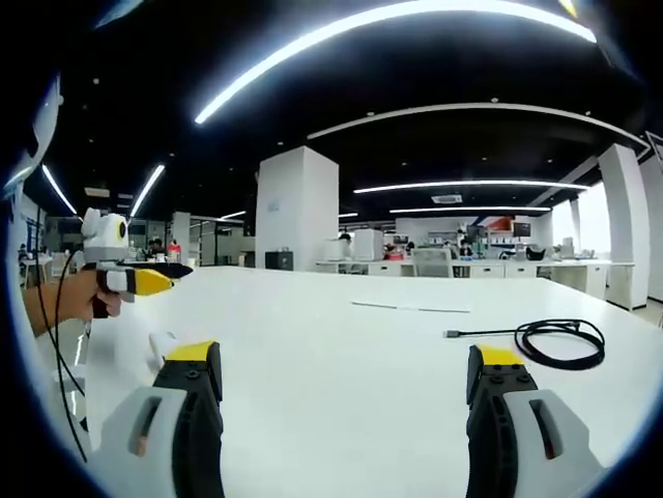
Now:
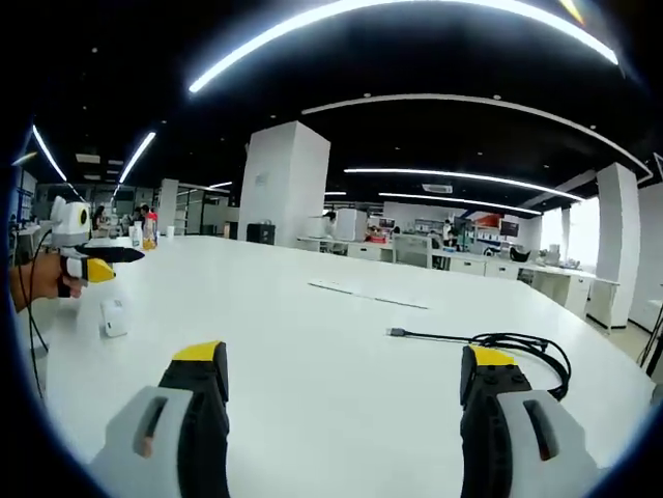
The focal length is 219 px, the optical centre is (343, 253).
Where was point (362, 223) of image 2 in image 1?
[379, 242]
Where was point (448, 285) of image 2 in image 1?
[478, 290]
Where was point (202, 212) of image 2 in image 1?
[216, 243]
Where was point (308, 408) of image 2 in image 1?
[406, 406]
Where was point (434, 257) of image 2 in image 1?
[454, 268]
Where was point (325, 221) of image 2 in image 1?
[342, 243]
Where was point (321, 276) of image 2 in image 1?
[359, 294]
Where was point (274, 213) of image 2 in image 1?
[289, 239]
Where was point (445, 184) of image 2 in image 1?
[454, 193]
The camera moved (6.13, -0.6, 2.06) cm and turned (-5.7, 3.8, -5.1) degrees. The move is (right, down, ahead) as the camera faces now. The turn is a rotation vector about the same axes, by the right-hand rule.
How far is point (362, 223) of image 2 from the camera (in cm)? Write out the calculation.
In image 1: (379, 242)
Lens distortion: small
With the camera's turn undone = (379, 242) rotated by (5.7, -3.8, 5.1) degrees = (366, 223)
Shift in x = 366 - 362 = 4 px, too small to triangulate
Depth by eye ≈ 282.3 cm
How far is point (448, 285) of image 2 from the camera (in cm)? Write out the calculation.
In image 1: (478, 290)
Lens distortion: too large to triangulate
Depth by eye ≈ 63.9 cm
